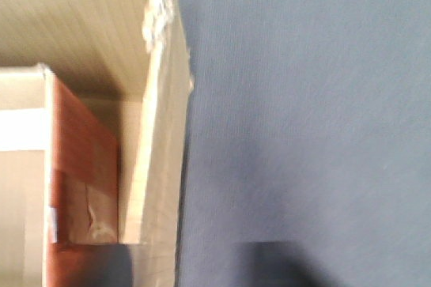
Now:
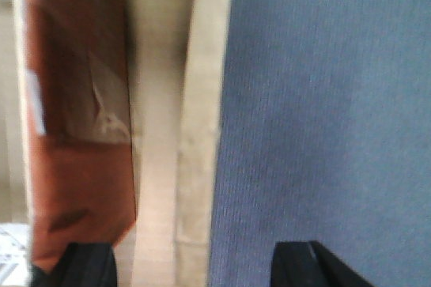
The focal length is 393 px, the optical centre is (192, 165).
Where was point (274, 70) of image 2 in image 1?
[225, 189]
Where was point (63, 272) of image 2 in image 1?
on the gripper
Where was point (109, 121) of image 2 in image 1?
[99, 229]
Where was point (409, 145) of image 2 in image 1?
[329, 246]
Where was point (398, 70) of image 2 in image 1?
[317, 190]
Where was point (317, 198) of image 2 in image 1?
out of view
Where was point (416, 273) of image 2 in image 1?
out of view
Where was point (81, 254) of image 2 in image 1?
on the gripper
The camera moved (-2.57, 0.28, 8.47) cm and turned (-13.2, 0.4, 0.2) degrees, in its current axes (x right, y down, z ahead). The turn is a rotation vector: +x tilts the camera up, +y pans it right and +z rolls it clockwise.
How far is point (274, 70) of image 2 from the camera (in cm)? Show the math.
Match in image 1: (225, 189)
Lens distortion: small
Without the rotation = (225, 189) rotated by (13.2, -0.4, -0.2) degrees = (223, 98)
Disparity in x = 223 - 274 = -51 px
Pixels from centre = 223 - 192 = 31 px
Depth = (focal length * move right - pixels from centre * move ahead) / disparity = (393 * (-2.57) - 31 * 8.47) / (-51) = (-1010.01 - 262.57) / (-51) = -1272.58 / (-51) = 25.0 cm
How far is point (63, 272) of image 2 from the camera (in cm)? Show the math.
Match in image 1: it moves with the camera, so can't triangulate
Depth ≈ 9.5 cm
